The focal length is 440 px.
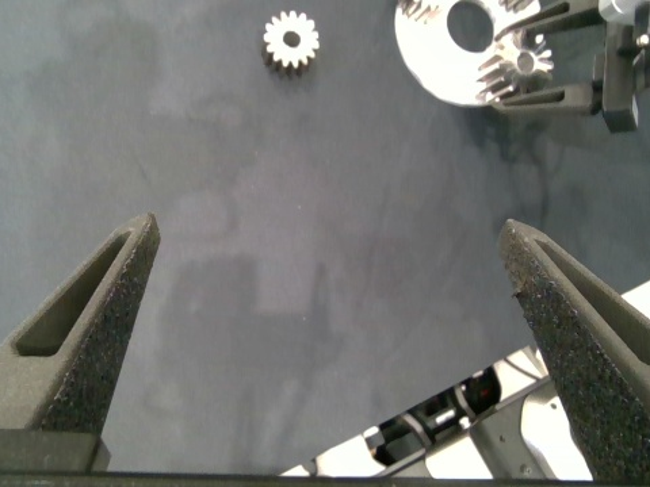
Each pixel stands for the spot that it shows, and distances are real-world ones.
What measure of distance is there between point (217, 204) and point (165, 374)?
0.138 meters

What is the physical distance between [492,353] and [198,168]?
30.2 centimetres

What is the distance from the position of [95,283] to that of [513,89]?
380 mm

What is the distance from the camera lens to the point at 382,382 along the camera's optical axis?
14.86 inches

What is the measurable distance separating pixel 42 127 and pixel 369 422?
0.349 metres

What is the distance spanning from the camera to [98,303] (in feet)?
0.278

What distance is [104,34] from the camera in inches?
12.68

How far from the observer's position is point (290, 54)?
0.333 metres

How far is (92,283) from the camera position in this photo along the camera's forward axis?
0.301ft

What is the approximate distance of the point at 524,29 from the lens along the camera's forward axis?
14.00 inches

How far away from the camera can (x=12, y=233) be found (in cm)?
30.5

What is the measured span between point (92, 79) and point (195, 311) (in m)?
0.195

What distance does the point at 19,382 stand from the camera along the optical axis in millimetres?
67

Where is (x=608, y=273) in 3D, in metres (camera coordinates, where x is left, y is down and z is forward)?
(-0.268, 0.029, 0.435)

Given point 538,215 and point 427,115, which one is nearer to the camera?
point 427,115

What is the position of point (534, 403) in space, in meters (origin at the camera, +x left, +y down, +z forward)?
(-0.220, 0.170, 0.480)

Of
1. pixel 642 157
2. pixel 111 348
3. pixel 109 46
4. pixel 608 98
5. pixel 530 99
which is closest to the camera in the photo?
pixel 111 348

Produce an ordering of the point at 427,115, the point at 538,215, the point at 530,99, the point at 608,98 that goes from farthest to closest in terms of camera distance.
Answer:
1. the point at 538,215
2. the point at 427,115
3. the point at 530,99
4. the point at 608,98

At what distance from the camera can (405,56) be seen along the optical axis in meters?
0.380

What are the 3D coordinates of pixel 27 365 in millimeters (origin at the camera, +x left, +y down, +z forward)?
(50, 21, 70)

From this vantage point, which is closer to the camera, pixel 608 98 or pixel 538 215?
pixel 608 98

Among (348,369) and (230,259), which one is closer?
(230,259)

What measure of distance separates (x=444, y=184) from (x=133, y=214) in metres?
0.261
